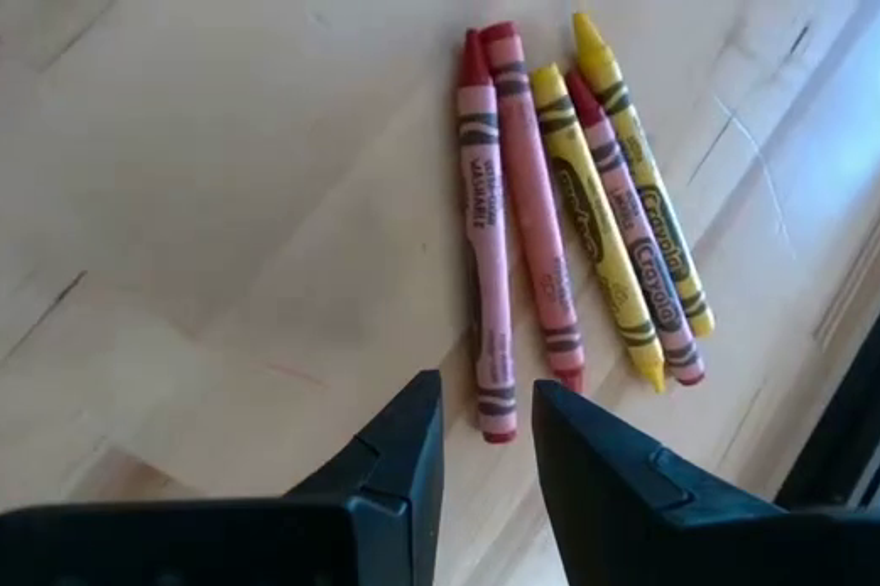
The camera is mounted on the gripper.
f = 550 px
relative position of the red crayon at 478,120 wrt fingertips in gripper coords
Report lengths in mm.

4 to the left; 51 up; 26 forward

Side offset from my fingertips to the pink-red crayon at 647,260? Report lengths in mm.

40 to the right

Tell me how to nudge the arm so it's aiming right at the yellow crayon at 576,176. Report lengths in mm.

19 to the right; 39 up

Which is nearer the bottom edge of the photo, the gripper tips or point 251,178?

the gripper tips

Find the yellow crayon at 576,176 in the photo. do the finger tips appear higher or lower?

lower

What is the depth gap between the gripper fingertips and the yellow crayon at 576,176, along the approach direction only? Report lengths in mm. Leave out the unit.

36

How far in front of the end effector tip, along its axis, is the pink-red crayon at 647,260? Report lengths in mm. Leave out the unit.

40

